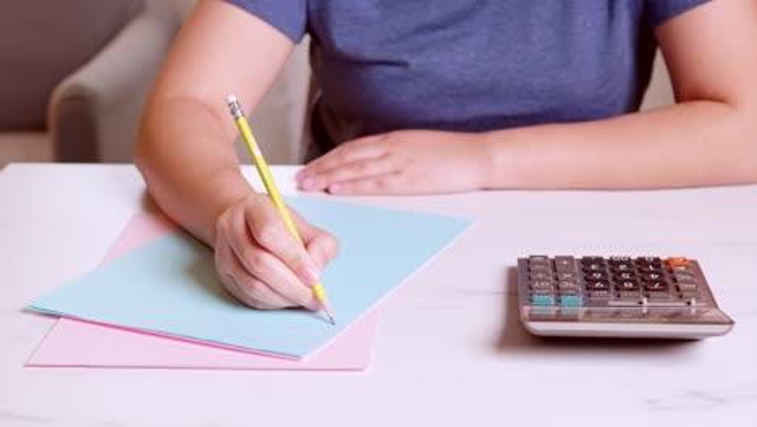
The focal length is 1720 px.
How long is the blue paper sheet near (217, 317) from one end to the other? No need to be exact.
about 31 centimeters
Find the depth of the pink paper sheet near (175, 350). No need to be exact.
about 110 centimeters
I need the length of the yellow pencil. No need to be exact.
about 17 centimeters
